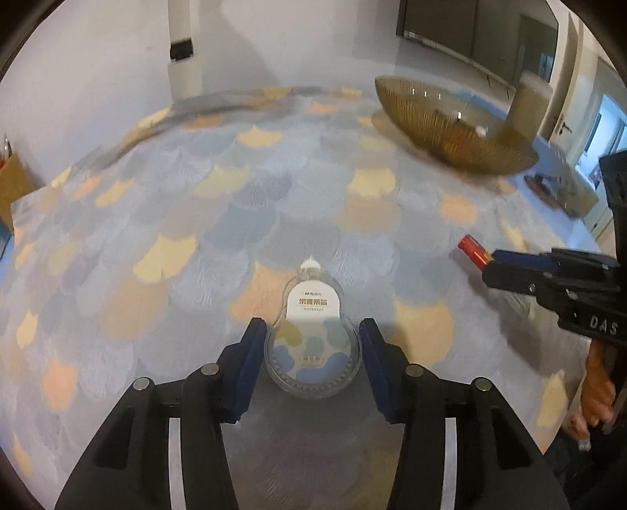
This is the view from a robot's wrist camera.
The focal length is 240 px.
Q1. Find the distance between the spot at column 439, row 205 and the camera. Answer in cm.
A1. 20.5 cm

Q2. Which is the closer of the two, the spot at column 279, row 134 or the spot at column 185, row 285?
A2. the spot at column 185, row 285

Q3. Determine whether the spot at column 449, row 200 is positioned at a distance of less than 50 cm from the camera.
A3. yes

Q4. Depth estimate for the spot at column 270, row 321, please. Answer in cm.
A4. 13.4 cm

